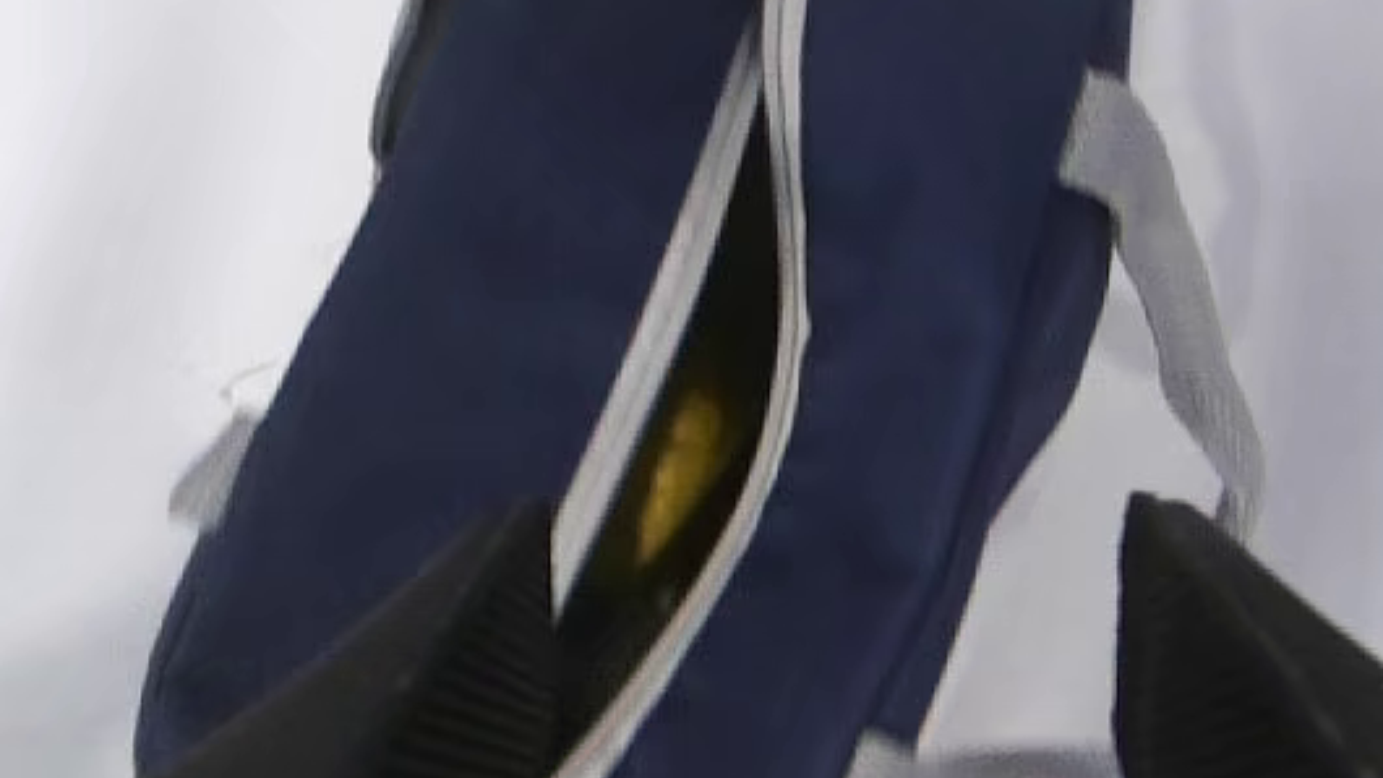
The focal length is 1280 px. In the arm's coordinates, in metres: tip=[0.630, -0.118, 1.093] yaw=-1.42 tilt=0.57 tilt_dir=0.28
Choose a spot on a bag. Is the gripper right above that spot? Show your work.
Bag: at (914, 264)
Spot straight below the gripper: (858, 554)
Error right in the image ≈ 0.010 m
Error up in the image ≈ 0.043 m
Image right, in the arm's axes = (cos(yaw), sin(yaw)) = (cos(-1.42), sin(-1.42)) = (0.150, -0.989)
Image up, in the arm's axes = (-sin(yaw), cos(yaw)) = (0.989, 0.150)
Move = error right * image right + error up * image up = 0.010 * (0.150, -0.989) + 0.043 * (0.989, 0.150) = (0.044, -0.003) m
Target = tip + move = (0.630, -0.118) + (0.044, -0.003) = (0.674, -0.121) m
Distance to move = sqrt(0.044^2 + (-0.003)^2) = 0.044 m
Lined up (within 0.02 m)? 0.044 >= 0.02, so no
